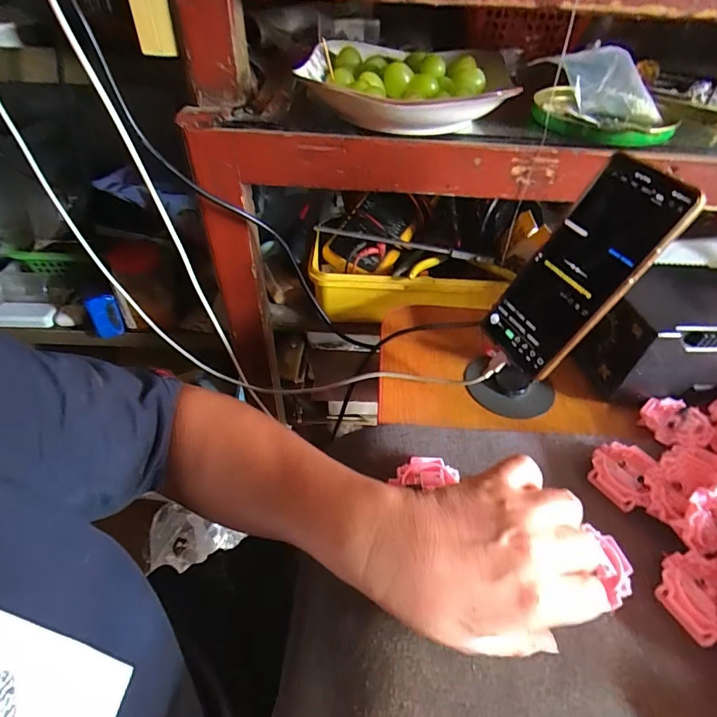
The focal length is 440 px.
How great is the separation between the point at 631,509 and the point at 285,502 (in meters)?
0.254

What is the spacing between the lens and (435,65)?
0.423 m

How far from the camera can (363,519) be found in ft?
0.802

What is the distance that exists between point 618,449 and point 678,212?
18.2 cm

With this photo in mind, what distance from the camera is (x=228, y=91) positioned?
38.8 centimetres

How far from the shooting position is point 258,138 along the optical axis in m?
0.399

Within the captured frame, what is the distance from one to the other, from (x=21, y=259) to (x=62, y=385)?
602 millimetres

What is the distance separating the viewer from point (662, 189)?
298 millimetres

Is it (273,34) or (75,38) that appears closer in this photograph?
(75,38)

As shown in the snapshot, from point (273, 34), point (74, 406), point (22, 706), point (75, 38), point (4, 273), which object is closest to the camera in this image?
point (22, 706)

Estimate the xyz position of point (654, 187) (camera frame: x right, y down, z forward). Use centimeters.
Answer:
(20.1, -11.6, 30.1)

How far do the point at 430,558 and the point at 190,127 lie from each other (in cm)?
39.2

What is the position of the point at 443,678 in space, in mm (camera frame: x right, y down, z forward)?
(49, 182, 253)

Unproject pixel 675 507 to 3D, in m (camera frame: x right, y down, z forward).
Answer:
(0.225, 0.106, 0.315)

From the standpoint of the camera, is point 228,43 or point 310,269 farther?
point 310,269

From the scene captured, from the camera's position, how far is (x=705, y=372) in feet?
1.282

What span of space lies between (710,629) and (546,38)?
711 millimetres

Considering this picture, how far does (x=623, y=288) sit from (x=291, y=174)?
292 mm

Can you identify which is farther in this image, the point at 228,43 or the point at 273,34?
the point at 273,34

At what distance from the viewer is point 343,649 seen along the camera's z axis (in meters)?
0.269

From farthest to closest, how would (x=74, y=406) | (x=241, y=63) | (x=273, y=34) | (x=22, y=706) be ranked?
(x=273, y=34)
(x=241, y=63)
(x=74, y=406)
(x=22, y=706)

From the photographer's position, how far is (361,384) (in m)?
0.739

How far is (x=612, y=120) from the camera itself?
427mm
